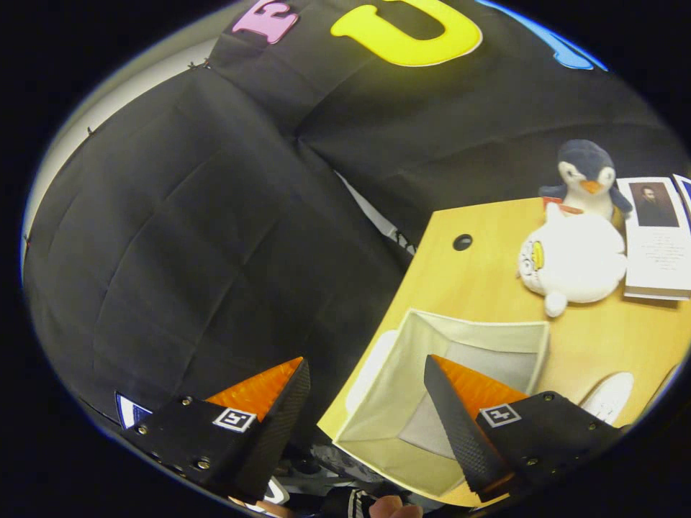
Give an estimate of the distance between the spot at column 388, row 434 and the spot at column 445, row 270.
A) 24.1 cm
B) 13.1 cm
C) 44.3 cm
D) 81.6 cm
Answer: C
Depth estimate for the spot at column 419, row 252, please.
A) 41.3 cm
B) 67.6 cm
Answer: B
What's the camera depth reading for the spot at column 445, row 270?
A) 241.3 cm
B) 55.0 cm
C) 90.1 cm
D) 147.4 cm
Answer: B
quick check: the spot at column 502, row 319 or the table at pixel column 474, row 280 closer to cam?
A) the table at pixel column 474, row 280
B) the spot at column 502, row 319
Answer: B
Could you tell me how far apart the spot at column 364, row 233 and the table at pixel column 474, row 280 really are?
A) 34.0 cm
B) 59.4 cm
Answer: B
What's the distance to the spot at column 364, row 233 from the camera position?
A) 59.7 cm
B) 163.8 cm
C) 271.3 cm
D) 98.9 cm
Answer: D
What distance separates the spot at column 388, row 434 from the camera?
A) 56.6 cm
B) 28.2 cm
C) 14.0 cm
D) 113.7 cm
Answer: B
